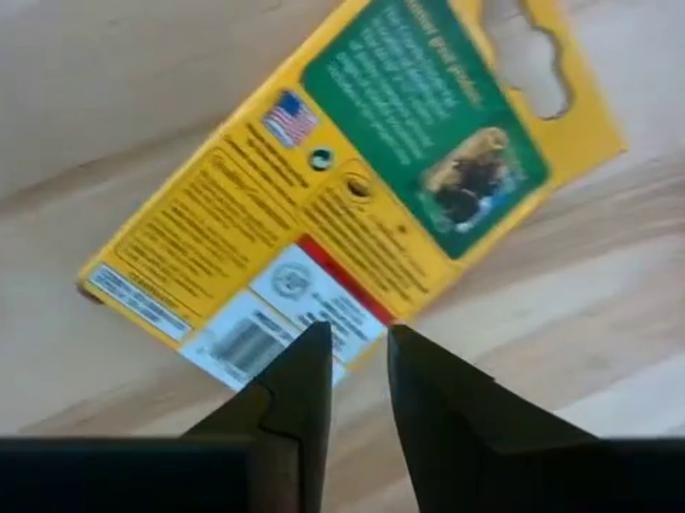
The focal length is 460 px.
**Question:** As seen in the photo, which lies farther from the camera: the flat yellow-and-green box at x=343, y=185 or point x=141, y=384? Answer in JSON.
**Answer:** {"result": "point x=141, y=384"}

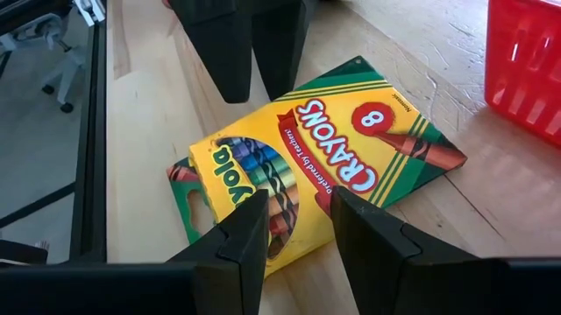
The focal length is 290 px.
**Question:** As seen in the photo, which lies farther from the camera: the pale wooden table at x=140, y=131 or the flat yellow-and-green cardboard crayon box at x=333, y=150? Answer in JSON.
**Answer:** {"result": "pale wooden table"}

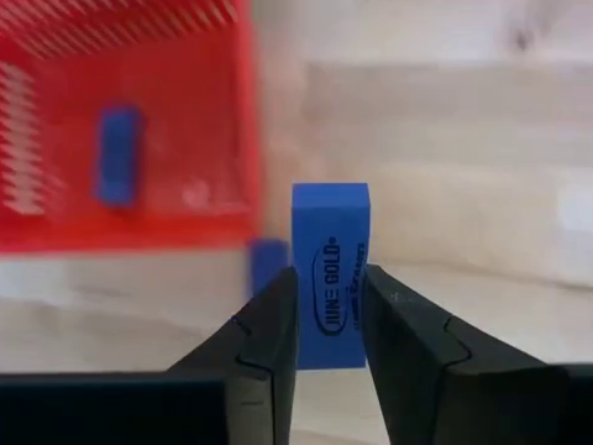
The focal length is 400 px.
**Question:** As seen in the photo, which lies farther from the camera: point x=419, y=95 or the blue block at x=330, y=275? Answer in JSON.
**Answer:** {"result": "point x=419, y=95"}

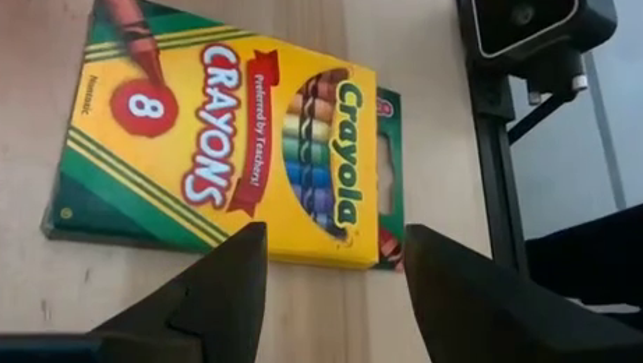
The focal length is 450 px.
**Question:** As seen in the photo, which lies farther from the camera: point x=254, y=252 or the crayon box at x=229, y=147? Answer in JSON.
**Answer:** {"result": "crayon box at x=229, y=147"}

